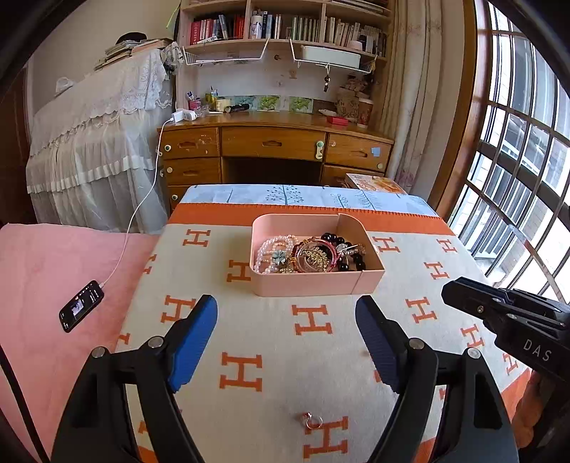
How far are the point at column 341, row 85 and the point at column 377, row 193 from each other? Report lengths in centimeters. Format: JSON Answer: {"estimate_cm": 107.0}
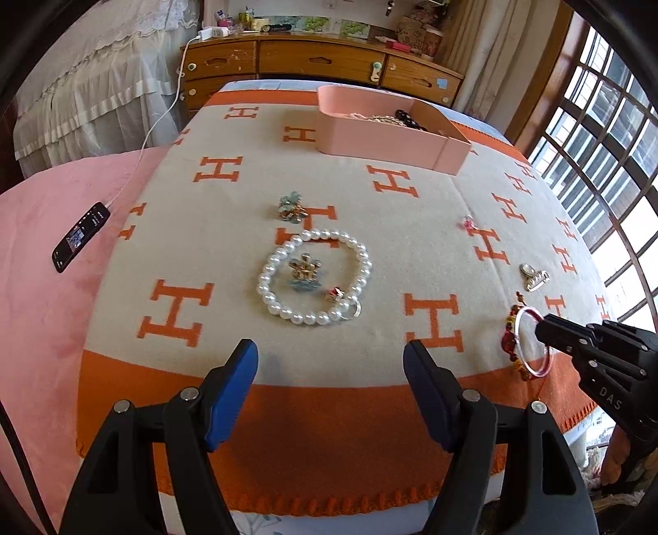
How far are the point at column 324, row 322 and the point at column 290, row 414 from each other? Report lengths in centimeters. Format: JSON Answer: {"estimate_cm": 5.7}
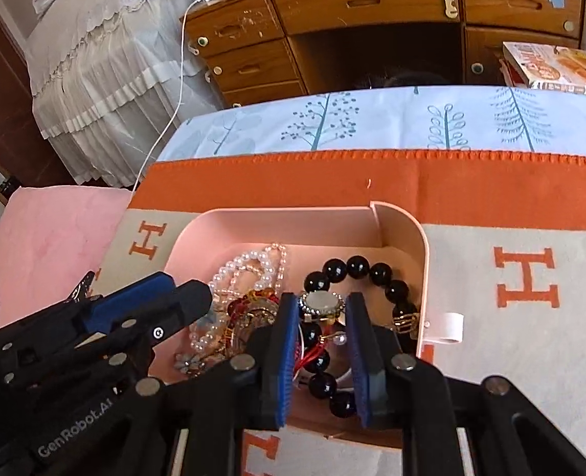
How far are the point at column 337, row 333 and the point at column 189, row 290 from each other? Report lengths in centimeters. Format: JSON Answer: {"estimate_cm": 8.0}
